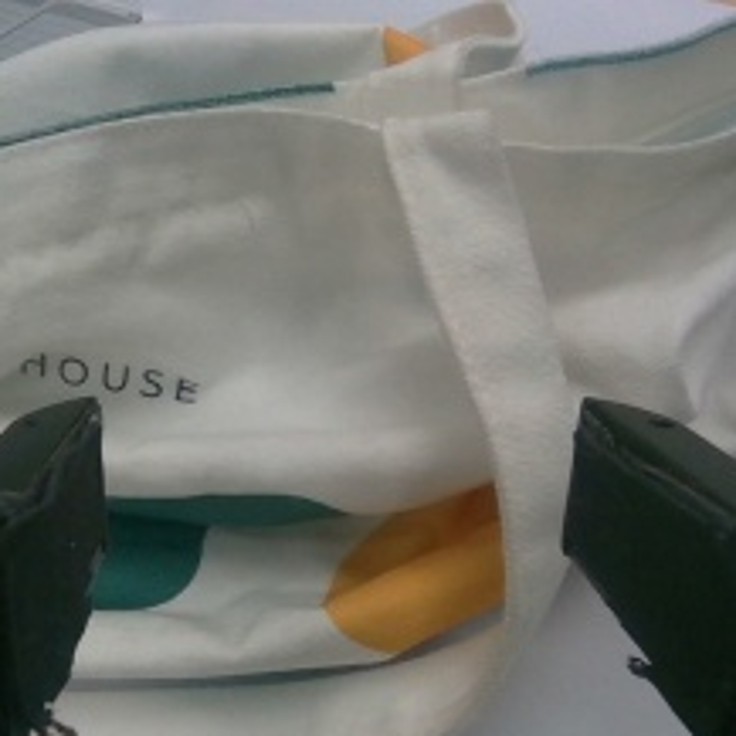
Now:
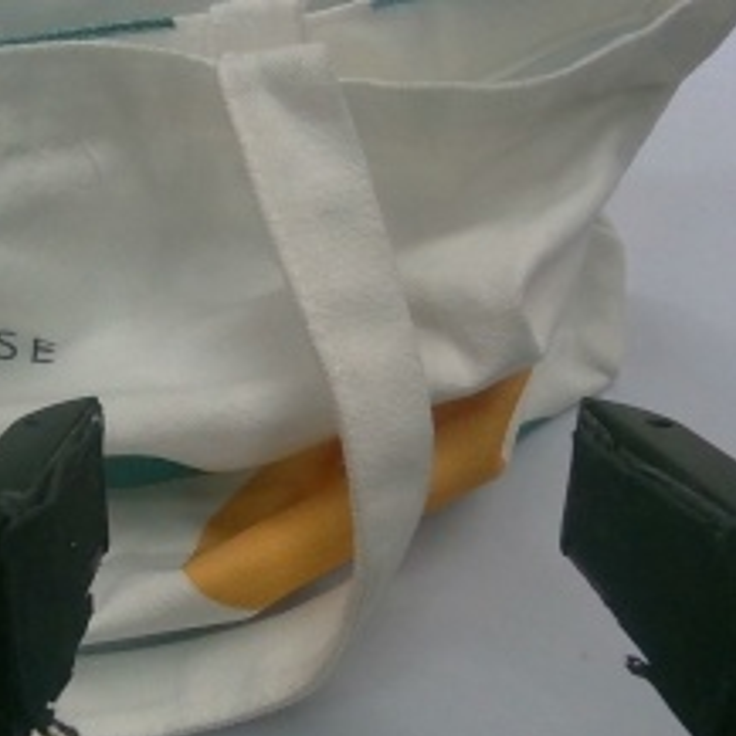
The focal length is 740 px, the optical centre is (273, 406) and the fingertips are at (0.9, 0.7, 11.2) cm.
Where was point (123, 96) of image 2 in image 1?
[283, 156]
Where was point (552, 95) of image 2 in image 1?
[706, 157]
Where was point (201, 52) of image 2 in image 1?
[361, 116]
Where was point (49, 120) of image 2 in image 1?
[213, 178]
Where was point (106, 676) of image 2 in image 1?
[239, 710]
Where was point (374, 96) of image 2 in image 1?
[530, 159]
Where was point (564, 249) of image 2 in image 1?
[717, 310]
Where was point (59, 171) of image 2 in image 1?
[218, 224]
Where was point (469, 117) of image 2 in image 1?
[618, 178]
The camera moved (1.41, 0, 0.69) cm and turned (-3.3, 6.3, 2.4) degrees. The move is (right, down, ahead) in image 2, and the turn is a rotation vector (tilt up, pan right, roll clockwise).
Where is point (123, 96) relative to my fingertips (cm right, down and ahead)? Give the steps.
In image 1: (283, 156)
Lens distortion: small
With the camera's turn undone = (283, 156) rotated by (3.3, -6.3, -2.4) degrees = (189, 108)
Parallax in x = 189 - 123 = 66 px
Pixels from centre = 189 - 273 = -84 px
Depth = (focal length * move right - pixels from centre * move ahead) / parallax = (740 * 1.41 - (-84) * 0.69) / 66 = (1043.4 - (-57.96)) / 66 = 1101.36 / 66 = 16.7 cm
Right of the camera = (x - centre x) * depth / focal length = (123 - 273) * 16.7 / 740 = -3.4 cm
Down from the camera = (y - centre y) * depth / focal length = (96 - 406) * 16.7 / 740 = -7.0 cm
Offset = (right, down, depth) - fingertips = (-3.4, -7.0, 16.7) - (0.9, 0.7, 11.2) = (-4.3, -7.7, 5.5) cm
Between the fingers? no
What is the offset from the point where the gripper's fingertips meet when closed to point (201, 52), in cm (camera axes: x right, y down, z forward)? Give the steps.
In image 1: (361, 116)
Lens distortion: small
With the camera's turn undone = (361, 116) rotated by (3.3, -6.3, -2.4) degrees = (267, 66)
Parallax in x = 267 - 201 = 66 px
Pixels from centre = 267 - 273 = -6 px
Depth = (focal length * move right - pixels from centre * move ahead) / parallax = (740 * 1.41 - (-6) * 0.69) / 66 = (1043.4 - (-4.14)) / 66 = 1047.54 / 66 = 15.9 cm
Right of the camera = (x - centre x) * depth / focal length = (201 - 273) * 15.9 / 740 = -1.5 cm
Down from the camera = (y - centre y) * depth / focal length = (52 - 406) * 15.9 / 740 = -7.6 cm
Offset = (right, down, depth) - fingertips = (-1.5, -7.6, 15.9) - (0.9, 0.7, 11.2) = (-2.4, -8.3, 4.7) cm
Between the fingers? no
